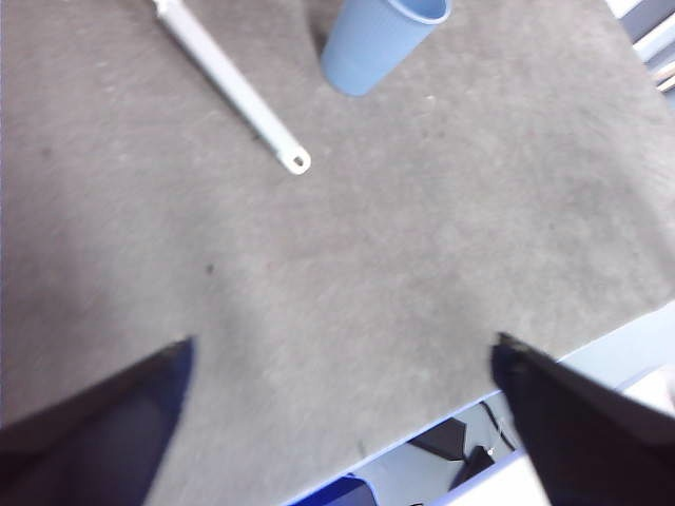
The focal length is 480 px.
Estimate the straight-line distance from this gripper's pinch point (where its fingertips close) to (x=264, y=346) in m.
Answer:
0.199

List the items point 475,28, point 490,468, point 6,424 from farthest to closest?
1. point 475,28
2. point 490,468
3. point 6,424

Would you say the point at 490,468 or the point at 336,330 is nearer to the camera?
the point at 336,330

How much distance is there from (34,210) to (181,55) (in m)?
0.173

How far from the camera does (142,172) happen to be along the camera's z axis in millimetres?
327

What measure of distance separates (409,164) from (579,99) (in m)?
0.393

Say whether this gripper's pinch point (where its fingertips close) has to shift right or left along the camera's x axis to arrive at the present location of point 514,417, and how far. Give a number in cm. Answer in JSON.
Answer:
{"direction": "right", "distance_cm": 4.3}

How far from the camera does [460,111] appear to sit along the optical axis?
0.542 metres

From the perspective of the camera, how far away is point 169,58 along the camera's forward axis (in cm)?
37.5

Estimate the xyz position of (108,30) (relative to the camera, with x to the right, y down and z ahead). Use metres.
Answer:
(-0.176, -0.166, 0.357)

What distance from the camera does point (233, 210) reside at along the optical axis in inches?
13.76

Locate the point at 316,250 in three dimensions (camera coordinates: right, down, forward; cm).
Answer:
(-2.2, -0.3, 37.1)

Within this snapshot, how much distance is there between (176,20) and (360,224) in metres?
0.210

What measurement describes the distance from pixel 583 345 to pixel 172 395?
0.472 m

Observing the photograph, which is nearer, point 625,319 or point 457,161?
point 457,161

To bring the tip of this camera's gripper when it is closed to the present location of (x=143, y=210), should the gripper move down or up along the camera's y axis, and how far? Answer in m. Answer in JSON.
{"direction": "up", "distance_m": 0.055}

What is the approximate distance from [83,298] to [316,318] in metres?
0.149

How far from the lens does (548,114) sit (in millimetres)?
640

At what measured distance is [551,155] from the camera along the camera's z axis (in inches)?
23.68

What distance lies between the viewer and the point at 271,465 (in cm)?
29.3

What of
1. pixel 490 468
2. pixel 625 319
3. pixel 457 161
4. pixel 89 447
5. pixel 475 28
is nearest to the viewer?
pixel 89 447

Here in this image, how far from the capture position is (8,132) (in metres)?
0.293

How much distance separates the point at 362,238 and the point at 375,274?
33 mm

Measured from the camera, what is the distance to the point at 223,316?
0.315 meters

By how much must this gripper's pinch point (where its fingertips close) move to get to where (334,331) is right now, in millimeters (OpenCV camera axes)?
(-8, 31, 219)

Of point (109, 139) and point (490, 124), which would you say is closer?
point (109, 139)

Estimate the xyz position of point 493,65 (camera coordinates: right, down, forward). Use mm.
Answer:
(189, -241, 617)
